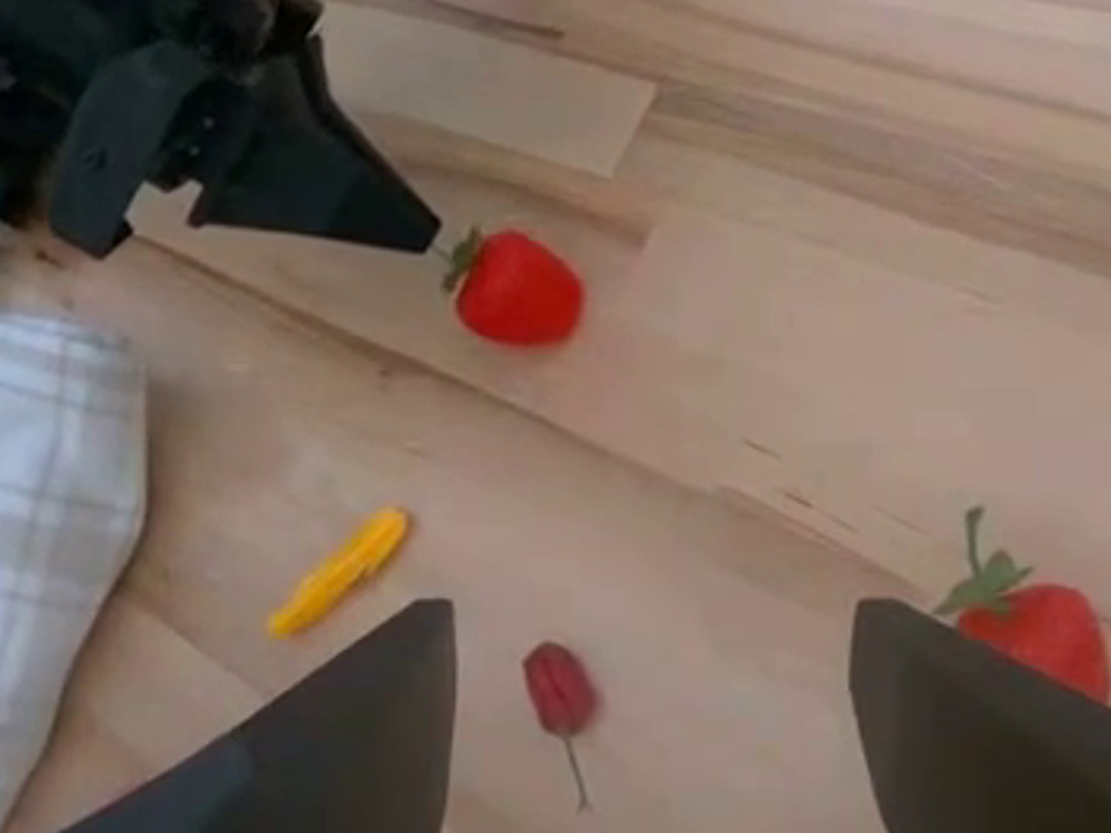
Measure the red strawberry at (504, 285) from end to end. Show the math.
Real size: about 4.8 cm
Opposite edges: (452, 272), (581, 304)
Apparent size = sqrt((581 - 452)^2 + (304 - 272)^2) = 133 px
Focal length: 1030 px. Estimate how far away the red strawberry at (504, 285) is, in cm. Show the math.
Distance = focal length * real size / apparent size = 1030 * 4.8 / 133 = 37.2 cm
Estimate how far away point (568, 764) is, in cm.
33.6
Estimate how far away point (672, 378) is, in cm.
35.9
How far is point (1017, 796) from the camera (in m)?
0.075
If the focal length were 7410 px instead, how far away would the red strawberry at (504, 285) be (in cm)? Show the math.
Distance = focal length * real size / apparent size = 7410 * 4.8 / 133 = 267.4 cm
